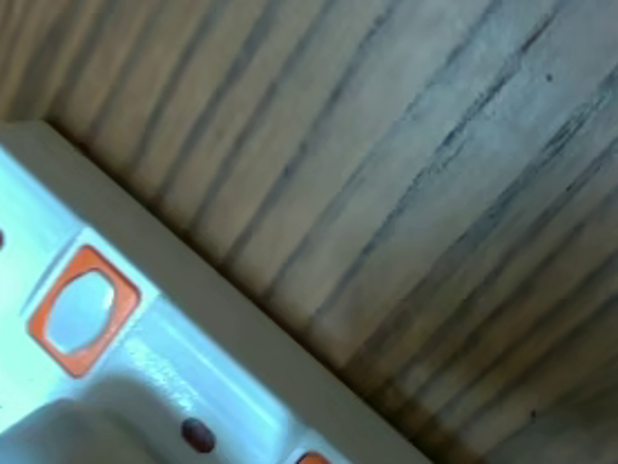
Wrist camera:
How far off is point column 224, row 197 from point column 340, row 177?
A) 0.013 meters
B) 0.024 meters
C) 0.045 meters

B

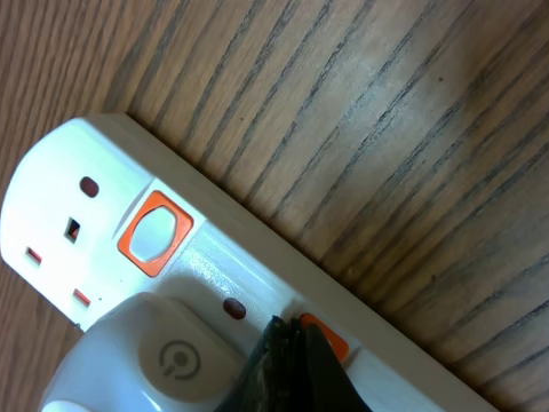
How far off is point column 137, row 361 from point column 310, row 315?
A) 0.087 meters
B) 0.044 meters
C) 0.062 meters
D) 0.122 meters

B

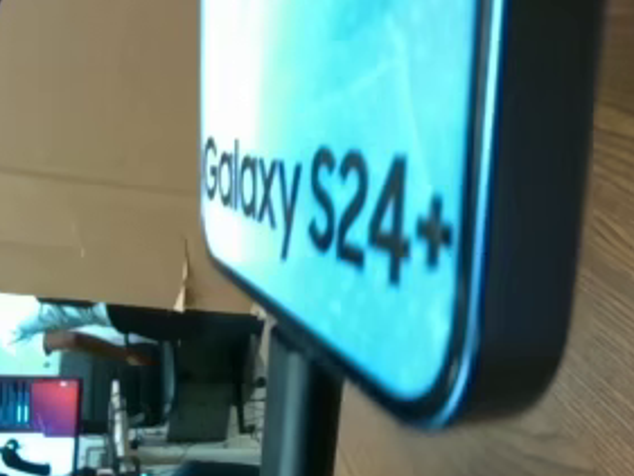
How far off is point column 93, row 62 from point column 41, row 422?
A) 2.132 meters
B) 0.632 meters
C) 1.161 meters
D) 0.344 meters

A

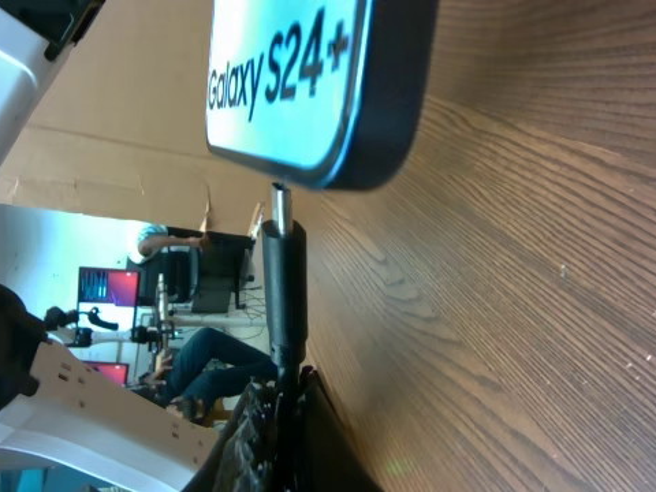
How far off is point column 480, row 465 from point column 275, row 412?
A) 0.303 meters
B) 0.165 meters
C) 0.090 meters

A

